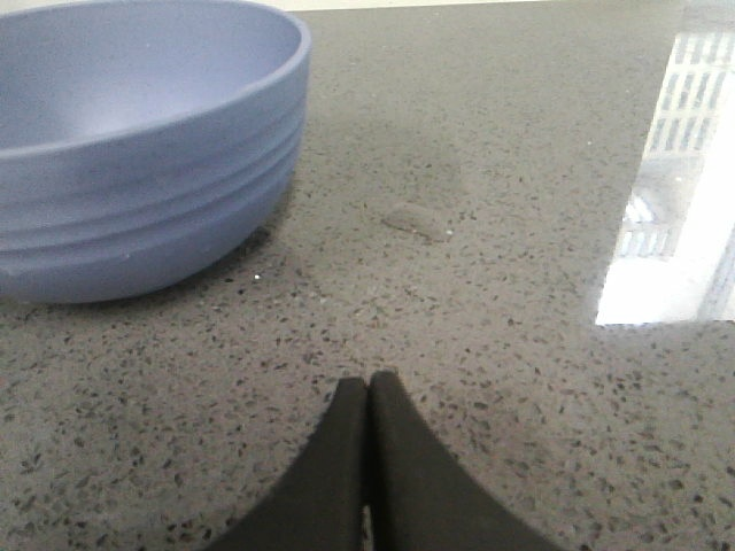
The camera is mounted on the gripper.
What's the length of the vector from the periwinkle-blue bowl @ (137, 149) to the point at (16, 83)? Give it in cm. Close to 14 centimetres.
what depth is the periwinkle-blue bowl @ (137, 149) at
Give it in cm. The camera is 13 centimetres from the periwinkle-blue bowl @ (137, 149).
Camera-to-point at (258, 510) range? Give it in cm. Estimated at 7 centimetres.
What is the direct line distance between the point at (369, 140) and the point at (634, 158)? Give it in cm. About 13 centimetres apart.
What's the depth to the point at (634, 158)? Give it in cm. Estimated at 27 centimetres.
